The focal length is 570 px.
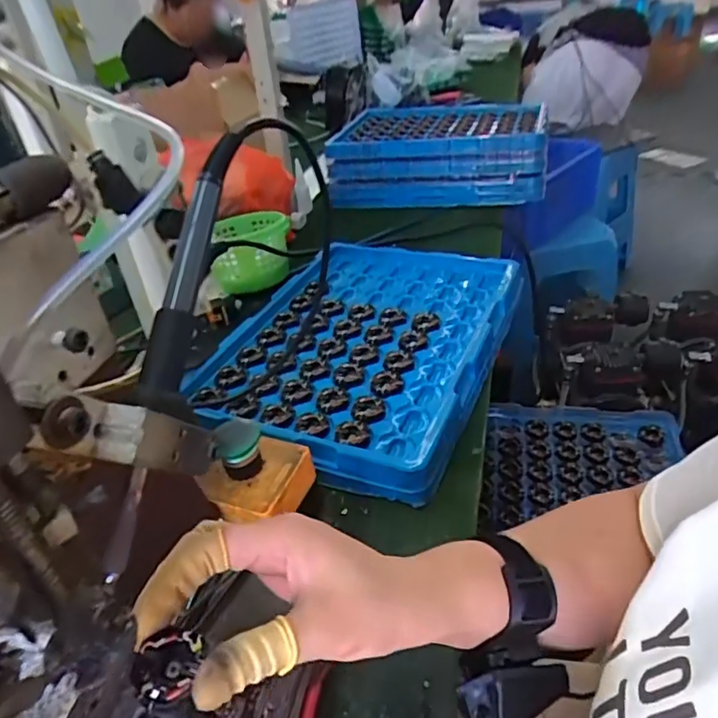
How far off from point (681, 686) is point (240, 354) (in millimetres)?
483

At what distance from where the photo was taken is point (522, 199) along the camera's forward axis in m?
0.93

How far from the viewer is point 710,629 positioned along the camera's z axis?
24.9 centimetres

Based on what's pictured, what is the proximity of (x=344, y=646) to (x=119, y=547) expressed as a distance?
0.11 m

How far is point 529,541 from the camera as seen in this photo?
1.199ft

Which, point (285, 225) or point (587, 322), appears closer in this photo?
point (285, 225)

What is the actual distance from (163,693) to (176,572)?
0.148 feet

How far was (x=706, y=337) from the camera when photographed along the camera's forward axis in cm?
100.2

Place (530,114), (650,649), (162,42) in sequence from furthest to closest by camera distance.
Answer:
1. (162,42)
2. (530,114)
3. (650,649)

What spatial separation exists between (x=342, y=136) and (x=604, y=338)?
61.1cm

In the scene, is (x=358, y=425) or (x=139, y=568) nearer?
(x=139, y=568)

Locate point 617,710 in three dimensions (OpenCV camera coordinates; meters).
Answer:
(0.122, 0.167, 0.269)

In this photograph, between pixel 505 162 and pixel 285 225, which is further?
pixel 505 162

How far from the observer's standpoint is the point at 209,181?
255 millimetres

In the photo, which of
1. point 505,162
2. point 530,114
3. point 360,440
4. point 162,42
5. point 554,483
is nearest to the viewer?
point 360,440

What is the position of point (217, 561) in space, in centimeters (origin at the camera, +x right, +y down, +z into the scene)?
(-6.4, 9.1, 25.5)

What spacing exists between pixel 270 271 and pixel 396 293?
17.9cm

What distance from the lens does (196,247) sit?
255mm

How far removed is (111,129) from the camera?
1.729ft

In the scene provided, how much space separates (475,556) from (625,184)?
6.703 ft

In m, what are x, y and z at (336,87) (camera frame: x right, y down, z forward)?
(-0.054, -0.656, 1.371)

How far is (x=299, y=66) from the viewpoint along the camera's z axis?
2014 millimetres

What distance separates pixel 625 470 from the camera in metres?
0.74
